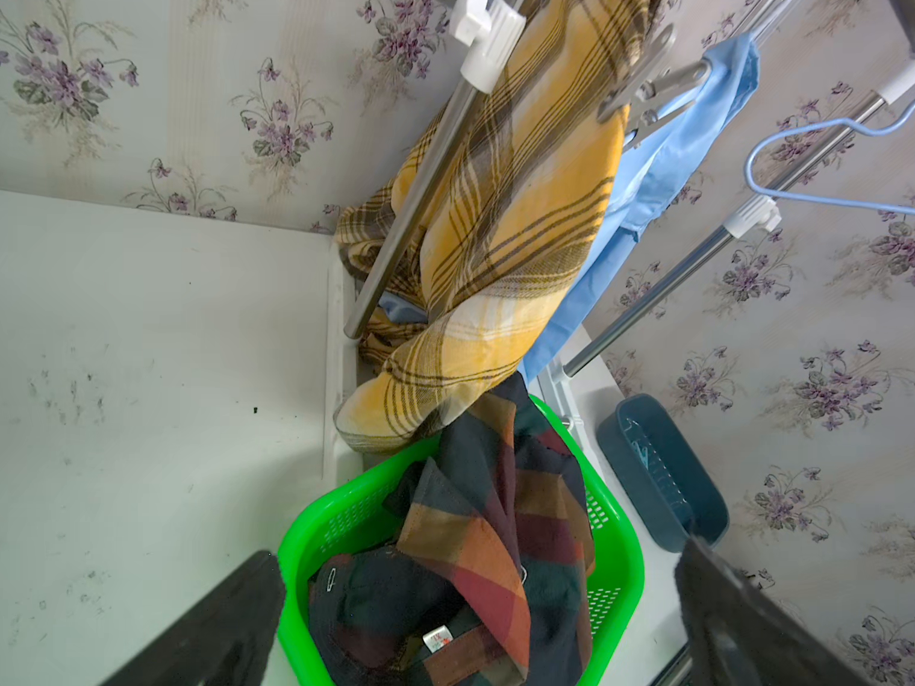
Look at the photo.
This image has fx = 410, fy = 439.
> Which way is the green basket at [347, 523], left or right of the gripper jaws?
left
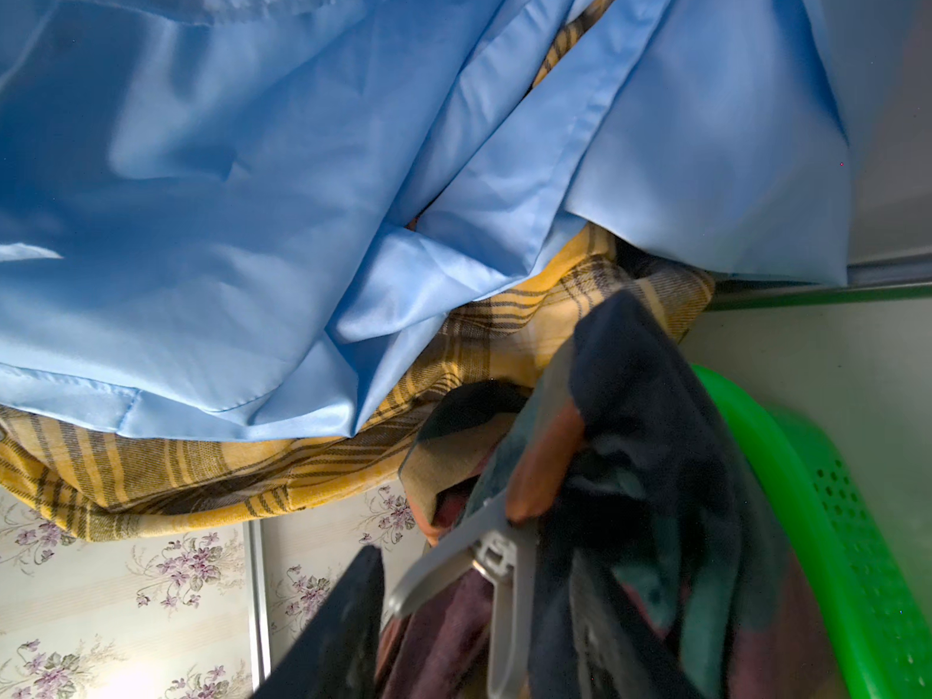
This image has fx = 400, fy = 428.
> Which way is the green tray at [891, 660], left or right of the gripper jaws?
right
